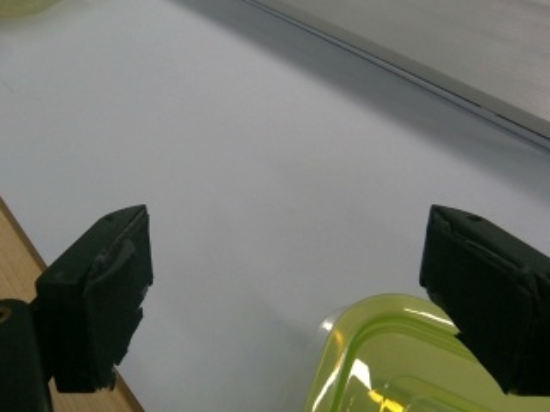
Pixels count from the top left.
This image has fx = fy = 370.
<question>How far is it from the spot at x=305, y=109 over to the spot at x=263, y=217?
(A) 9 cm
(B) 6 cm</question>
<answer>A</answer>
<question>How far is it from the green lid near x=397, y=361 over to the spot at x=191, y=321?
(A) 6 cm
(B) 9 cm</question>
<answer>B</answer>
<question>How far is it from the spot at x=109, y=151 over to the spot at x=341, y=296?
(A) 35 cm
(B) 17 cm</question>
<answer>B</answer>
